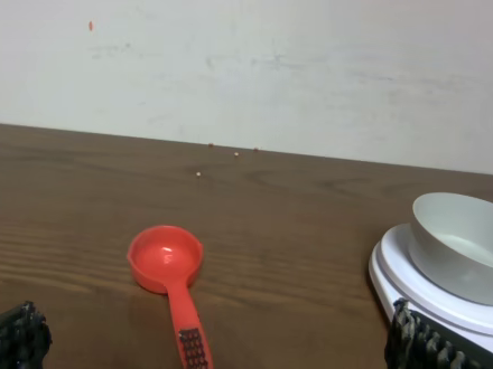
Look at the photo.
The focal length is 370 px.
**jaws left of the red scoop near x=166, y=249?**
Nope

**do the fingertips undershoot the red scoop near x=166, y=249 when the gripper goes 30 cm forward?**
Nope

